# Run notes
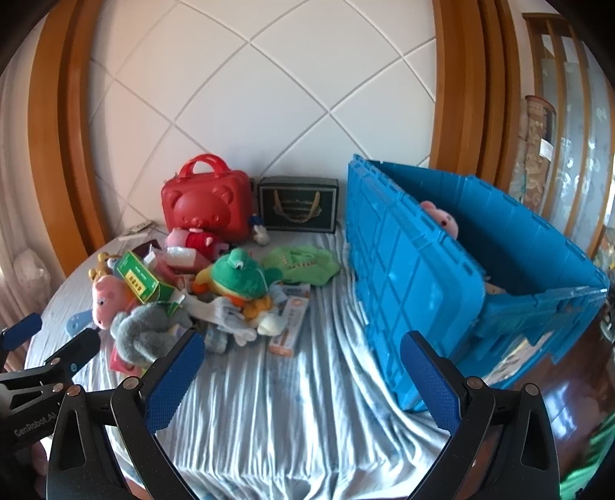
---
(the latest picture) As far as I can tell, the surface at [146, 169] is 77.4 centimeters from the camera.
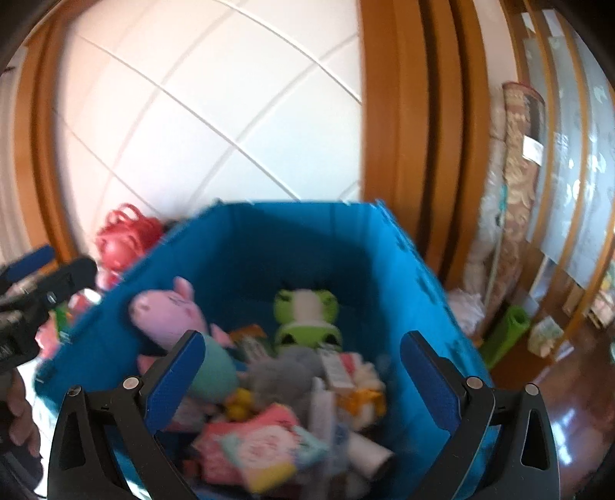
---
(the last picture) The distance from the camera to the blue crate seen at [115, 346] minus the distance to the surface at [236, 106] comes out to -45.5 centimeters.
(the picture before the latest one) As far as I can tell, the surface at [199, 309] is 41.0 centimeters from the camera.
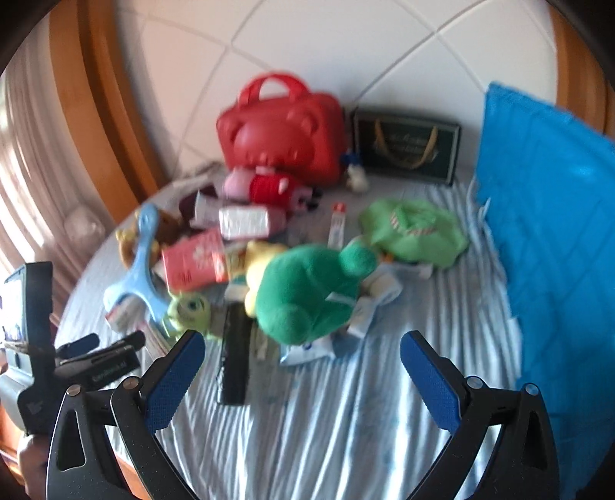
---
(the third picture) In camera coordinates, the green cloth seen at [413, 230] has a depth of 36.7 centimeters.
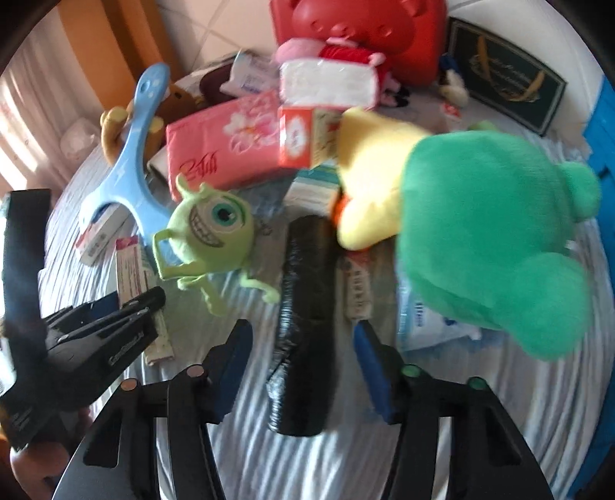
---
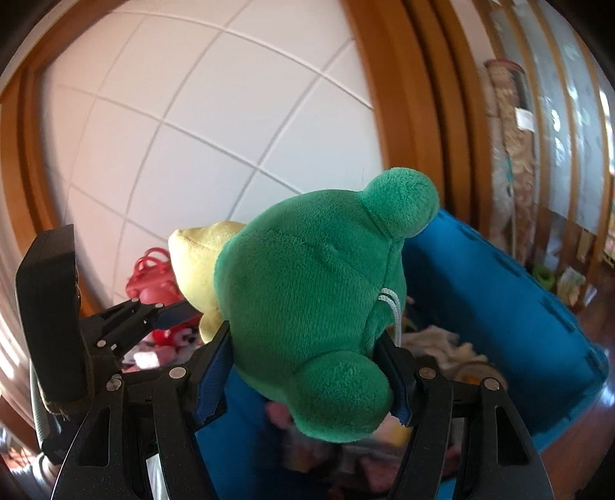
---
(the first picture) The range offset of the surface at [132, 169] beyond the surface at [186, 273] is 23.4 centimeters.
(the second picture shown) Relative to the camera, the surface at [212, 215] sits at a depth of 49.4 centimeters.
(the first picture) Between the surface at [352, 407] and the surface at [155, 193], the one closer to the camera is the surface at [352, 407].
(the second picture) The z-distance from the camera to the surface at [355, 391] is 28.2 centimeters.
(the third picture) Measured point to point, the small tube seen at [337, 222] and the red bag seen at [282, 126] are 23.6 centimeters apart.
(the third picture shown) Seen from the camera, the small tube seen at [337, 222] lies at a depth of 40.6 centimeters.
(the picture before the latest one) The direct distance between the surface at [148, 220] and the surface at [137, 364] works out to 13.8 centimeters.
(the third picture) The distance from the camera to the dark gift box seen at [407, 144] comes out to 47.8 centimeters.
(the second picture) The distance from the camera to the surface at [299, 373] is 29.3 centimeters.
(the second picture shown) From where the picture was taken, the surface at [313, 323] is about 47.5 centimeters away.
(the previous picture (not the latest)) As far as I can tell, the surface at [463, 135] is 8.4 centimeters from the camera.
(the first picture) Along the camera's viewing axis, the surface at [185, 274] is 52.2 centimeters out.
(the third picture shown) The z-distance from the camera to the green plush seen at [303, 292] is 21.9 centimeters.
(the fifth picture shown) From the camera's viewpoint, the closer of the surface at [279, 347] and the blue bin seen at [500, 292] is the surface at [279, 347].
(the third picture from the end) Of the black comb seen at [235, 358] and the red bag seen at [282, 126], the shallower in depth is the black comb.
